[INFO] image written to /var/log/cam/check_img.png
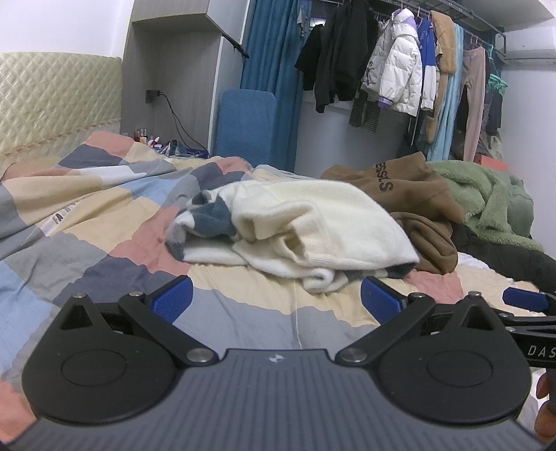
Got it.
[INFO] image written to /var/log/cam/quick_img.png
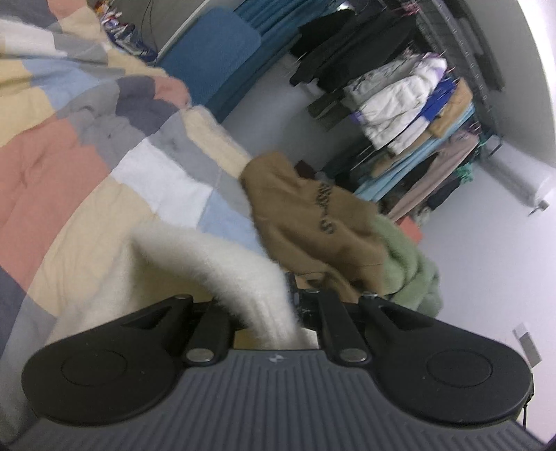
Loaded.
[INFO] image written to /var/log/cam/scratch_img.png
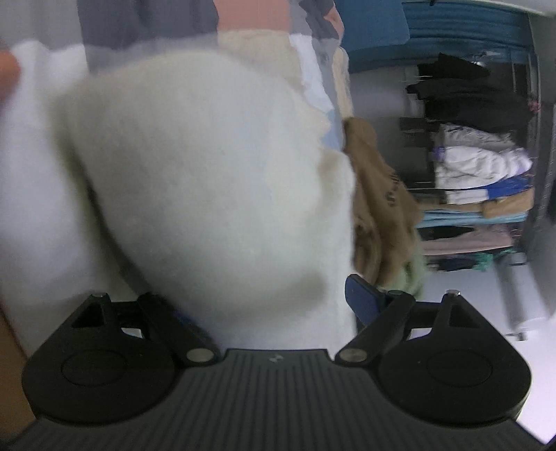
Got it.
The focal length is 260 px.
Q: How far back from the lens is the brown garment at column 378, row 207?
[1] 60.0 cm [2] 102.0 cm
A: [1] 60.0 cm
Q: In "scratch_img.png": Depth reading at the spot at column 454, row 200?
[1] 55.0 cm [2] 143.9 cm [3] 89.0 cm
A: [2] 143.9 cm
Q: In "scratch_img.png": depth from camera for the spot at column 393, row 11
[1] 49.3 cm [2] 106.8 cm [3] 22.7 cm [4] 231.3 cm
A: [2] 106.8 cm
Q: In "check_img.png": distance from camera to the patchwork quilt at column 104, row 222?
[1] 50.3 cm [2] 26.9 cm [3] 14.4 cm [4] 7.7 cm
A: [1] 50.3 cm
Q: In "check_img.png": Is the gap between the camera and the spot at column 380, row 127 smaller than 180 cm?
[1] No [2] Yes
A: [1] No
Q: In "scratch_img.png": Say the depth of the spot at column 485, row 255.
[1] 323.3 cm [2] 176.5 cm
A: [2] 176.5 cm
